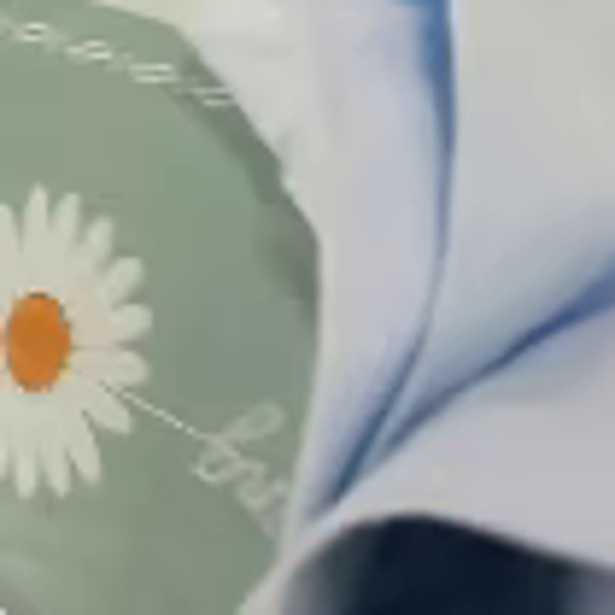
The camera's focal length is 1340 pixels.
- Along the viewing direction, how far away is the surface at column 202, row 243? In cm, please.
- 50.3 centimeters
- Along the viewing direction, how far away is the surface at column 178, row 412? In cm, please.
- 50.2 centimeters
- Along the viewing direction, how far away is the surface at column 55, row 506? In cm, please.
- 53.6 centimeters
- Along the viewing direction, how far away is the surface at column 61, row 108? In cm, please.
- 55.3 centimeters
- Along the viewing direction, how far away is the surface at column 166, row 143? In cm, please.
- 51.8 centimeters
